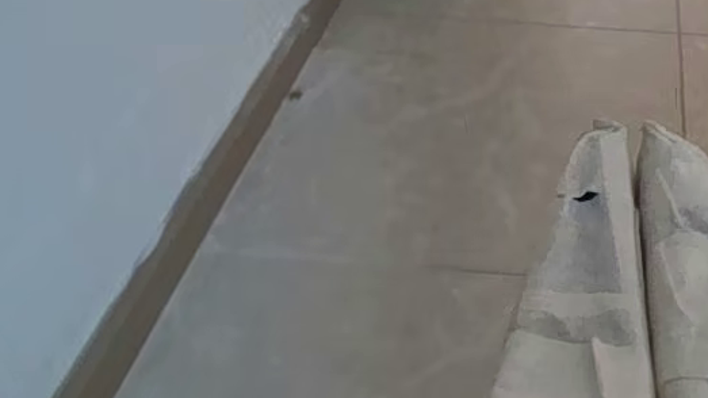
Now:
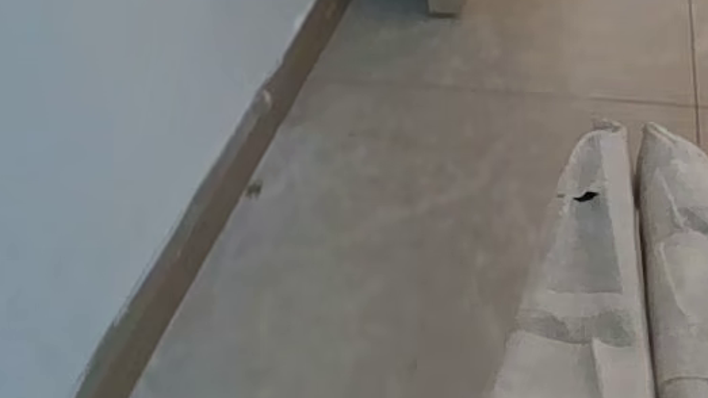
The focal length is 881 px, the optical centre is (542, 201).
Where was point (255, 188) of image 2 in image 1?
[296, 94]
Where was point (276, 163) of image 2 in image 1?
[314, 74]
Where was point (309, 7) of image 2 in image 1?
out of view
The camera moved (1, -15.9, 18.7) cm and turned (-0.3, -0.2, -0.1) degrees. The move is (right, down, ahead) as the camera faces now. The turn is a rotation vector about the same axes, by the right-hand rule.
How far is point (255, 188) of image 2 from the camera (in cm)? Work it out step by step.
Match in image 1: (296, 94)
Lens distortion: small
Corrected for the turn = (296, 94) rotated by (0.3, 0.2, 0.1) degrees = (299, 89)
Shift in y = 89 - 188 = -99 px
Pixels from centre = 89 - 201 = -112 px
Depth = (focal length * move down - pixels from centre * move ahead) / shift = (881 * (-15.9) - (-112) * 18.7) / (-99) = (-14007.9 - (-2094.4)) / (-99) = -11913.5 / (-99) = 120.3 cm
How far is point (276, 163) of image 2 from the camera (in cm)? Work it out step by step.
Match in image 1: (314, 74)
Lens distortion: small
Corrected for the turn = (314, 74) rotated by (0.3, 0.2, 0.1) degrees = (317, 69)
Shift in y = 69 - 163 = -94 px
Pixels from centre = 69 - 201 = -132 px
Depth = (focal length * move down - pixels from centre * move ahead) / shift = (881 * (-15.9) - (-132) * 18.7) / (-94) = (-14007.9 - (-2468.4)) / (-94) = -11539.5 / (-94) = 122.8 cm
